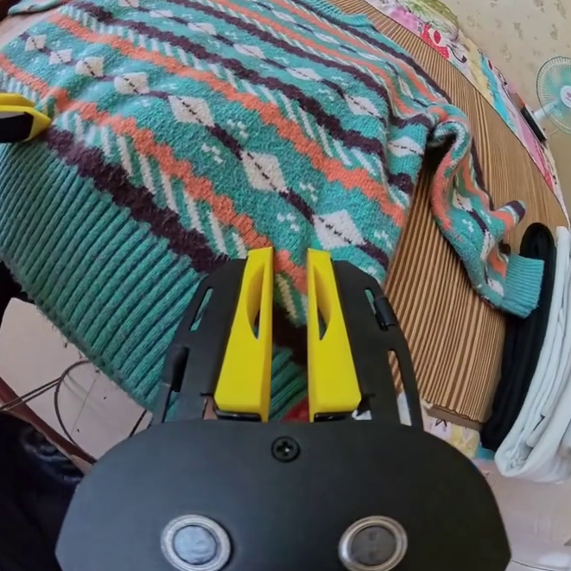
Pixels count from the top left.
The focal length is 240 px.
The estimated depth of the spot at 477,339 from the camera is 11 inches.
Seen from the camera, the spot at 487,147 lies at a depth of 15 inches.
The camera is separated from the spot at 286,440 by 2 inches.
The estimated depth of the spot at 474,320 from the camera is 11 inches.
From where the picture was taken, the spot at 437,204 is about 10 inches away.
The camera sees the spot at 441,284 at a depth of 10 inches.
